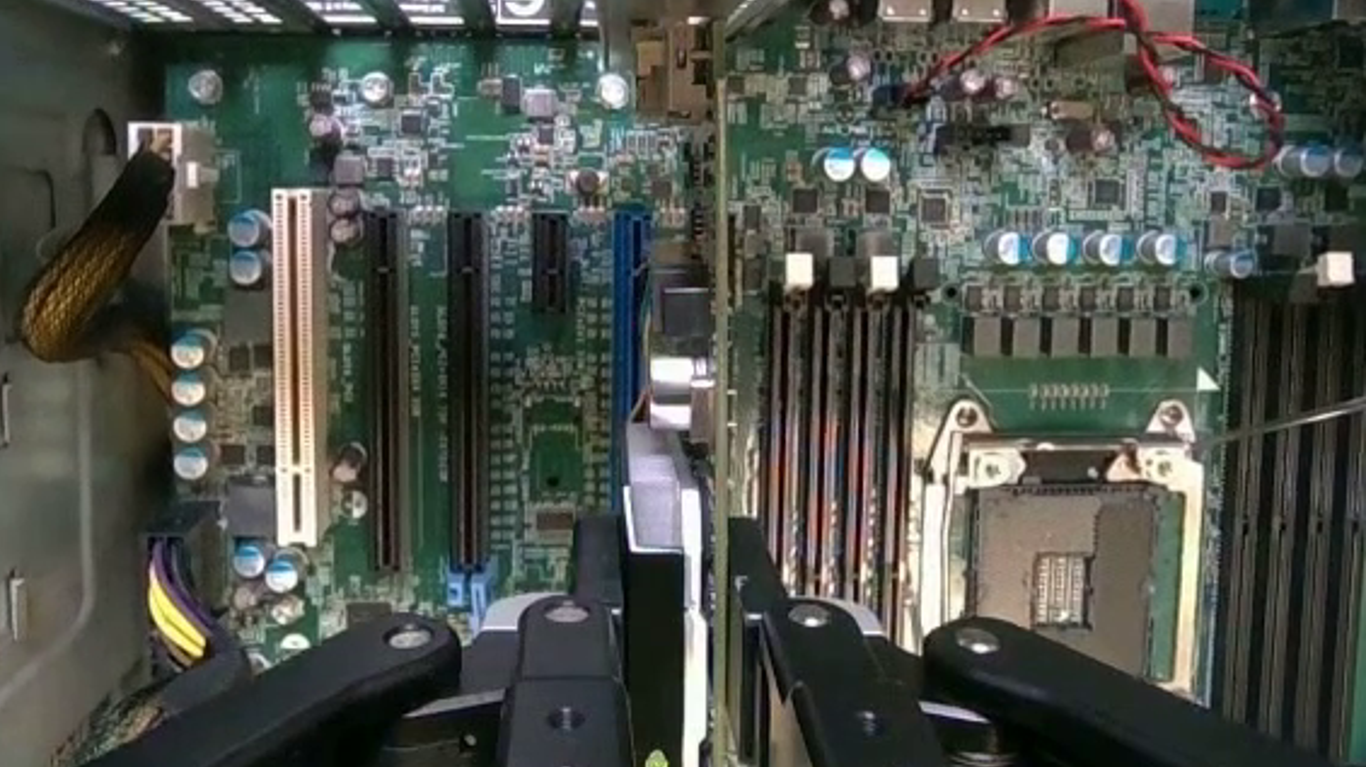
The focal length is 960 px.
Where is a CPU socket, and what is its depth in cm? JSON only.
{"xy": [1067, 560], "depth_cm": 25.0}
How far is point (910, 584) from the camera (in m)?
0.25
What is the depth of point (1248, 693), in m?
0.26
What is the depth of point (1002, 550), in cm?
24.8
